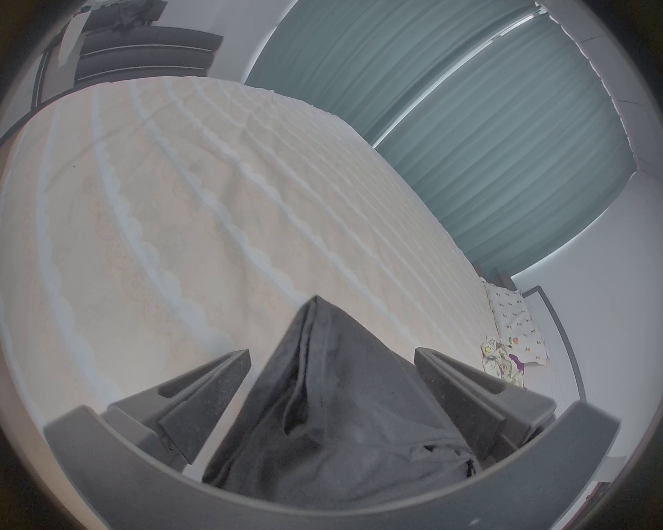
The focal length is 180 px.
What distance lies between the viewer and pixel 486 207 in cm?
114.4

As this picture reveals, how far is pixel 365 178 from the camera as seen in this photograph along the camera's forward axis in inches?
19.11

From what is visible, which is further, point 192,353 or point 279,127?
point 279,127

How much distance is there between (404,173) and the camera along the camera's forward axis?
4.221 feet

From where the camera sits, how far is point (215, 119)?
222 millimetres

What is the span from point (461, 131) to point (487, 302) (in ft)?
4.029

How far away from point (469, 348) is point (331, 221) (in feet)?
1.607

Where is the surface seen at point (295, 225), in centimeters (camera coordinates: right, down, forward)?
(-4.2, -4.7, 20.8)

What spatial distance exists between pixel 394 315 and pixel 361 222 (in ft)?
0.560

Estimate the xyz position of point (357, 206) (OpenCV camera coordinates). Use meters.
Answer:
(0.054, -0.118, 0.346)

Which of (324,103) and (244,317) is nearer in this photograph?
(244,317)

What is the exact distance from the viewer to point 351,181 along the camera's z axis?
40.0 centimetres

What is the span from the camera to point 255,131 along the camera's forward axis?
26.9 centimetres

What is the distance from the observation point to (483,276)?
132.1 centimetres

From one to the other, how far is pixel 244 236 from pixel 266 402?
139 millimetres

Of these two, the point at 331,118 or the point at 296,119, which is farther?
the point at 331,118

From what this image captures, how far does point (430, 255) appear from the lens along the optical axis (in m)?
0.505

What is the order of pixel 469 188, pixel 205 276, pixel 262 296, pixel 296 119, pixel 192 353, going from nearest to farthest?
pixel 192 353
pixel 205 276
pixel 262 296
pixel 296 119
pixel 469 188

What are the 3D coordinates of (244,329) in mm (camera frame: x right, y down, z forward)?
(-63, 47, 119)

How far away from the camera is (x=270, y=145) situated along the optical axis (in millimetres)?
272

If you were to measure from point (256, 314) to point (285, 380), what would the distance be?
5.4cm

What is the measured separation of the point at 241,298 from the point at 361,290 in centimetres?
14.4

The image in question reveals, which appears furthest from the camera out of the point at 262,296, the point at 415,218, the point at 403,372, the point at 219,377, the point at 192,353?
the point at 415,218
